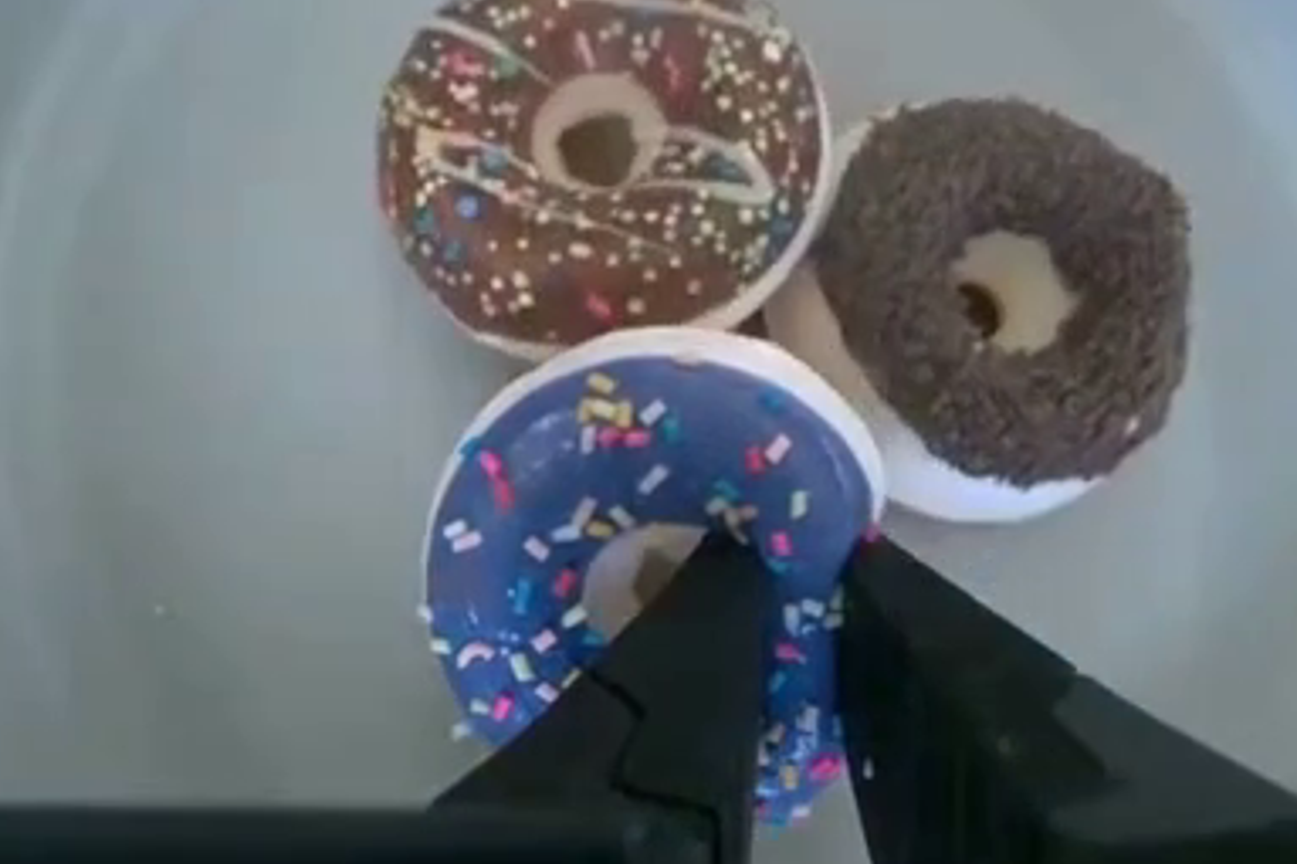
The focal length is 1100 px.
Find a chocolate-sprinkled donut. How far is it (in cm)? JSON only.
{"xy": [607, 120], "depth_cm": 11.4}
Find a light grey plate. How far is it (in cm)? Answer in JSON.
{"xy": [133, 384], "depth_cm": 11.8}
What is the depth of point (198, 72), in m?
0.13
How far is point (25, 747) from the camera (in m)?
0.10
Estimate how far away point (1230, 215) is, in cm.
15.0
